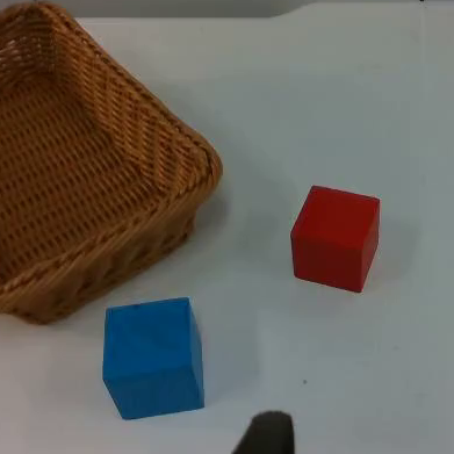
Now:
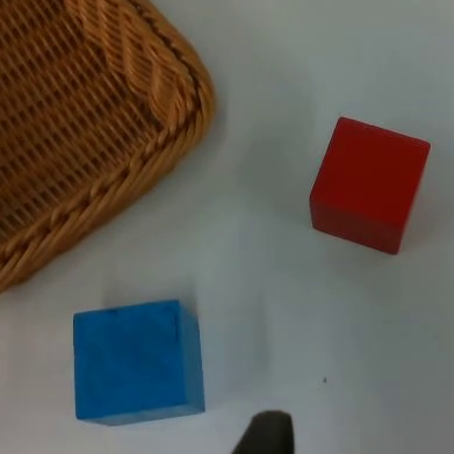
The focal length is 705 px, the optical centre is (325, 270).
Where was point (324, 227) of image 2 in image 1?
[303, 270]
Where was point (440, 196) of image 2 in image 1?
[393, 254]
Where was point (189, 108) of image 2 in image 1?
[203, 174]
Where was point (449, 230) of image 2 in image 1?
[402, 276]
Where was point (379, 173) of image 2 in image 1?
[342, 217]
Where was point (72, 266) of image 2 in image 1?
[102, 307]
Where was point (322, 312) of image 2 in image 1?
[302, 334]
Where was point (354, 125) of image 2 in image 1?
[323, 190]
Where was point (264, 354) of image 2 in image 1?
[254, 364]
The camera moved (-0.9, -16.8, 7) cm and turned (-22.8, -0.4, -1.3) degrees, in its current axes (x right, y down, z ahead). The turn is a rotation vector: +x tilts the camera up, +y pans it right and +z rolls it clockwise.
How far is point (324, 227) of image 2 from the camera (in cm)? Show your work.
Match in image 1: (303, 270)
Lens distortion: small
With the camera's turn undone = (303, 270) rotated by (22.8, 0.4, 1.3) degrees = (310, -27)
Disparity in y = -27 - 227 = -254 px
Pixels from centre = -27 - 270 = -297 px
Depth = (focal length * move down - pixels from centre * move ahead) / disparity = (705 * (-16.8) - (-297) * 7) / (-254) = (-11844 - (-2079)) / (-254) = -9765 / (-254) = 38.4 cm
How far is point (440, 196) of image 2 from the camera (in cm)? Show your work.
Match in image 1: (393, 254)
Lens distortion: small
With the camera's turn undone = (393, 254) rotated by (22.8, 0.4, 1.3) degrees = (409, -44)
Disparity in y = -44 - 196 = -240 px
Pixels from centre = -44 - 270 = -314 px
Depth = (focal length * move down - pixels from centre * move ahead) / disparity = (705 * (-16.8) - (-314) * 7) / (-240) = (-11844 - (-2198)) / (-240) = -9646 / (-240) = 40.2 cm
